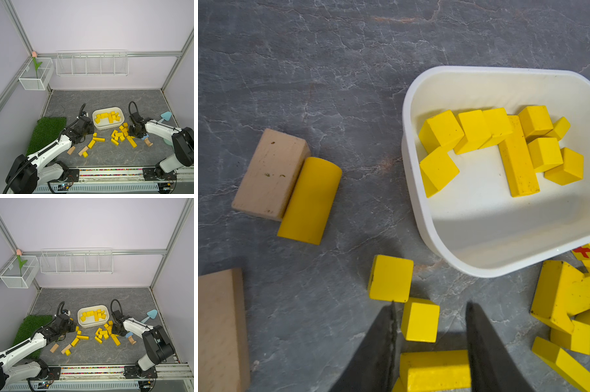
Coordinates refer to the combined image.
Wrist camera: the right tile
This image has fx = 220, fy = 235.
Measured from the fingertips, the bar at pixel (434, 369) is 98 millimeters away.
In its own frame, the gripper should go toward the cube at pixel (420, 327) by 5 millimeters left and 76 millimeters down.
Relative to the gripper, the tub at pixel (518, 230) is on the right.
The forward offset of the tub at pixel (518, 230) from the gripper's fingertips along the approach axis is 143 millimeters.
